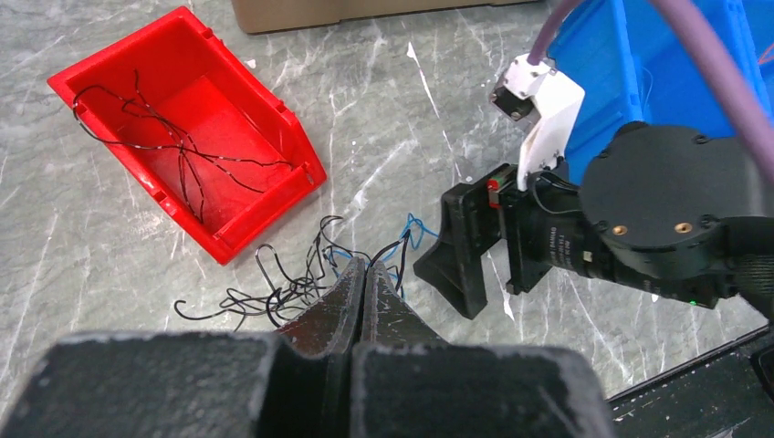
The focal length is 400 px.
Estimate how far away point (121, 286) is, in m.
0.331
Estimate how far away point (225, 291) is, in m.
0.346
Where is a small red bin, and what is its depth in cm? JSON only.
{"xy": [200, 87], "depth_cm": 38.6}
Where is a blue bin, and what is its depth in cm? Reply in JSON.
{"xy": [656, 93], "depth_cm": 48.9}
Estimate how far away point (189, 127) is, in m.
0.374
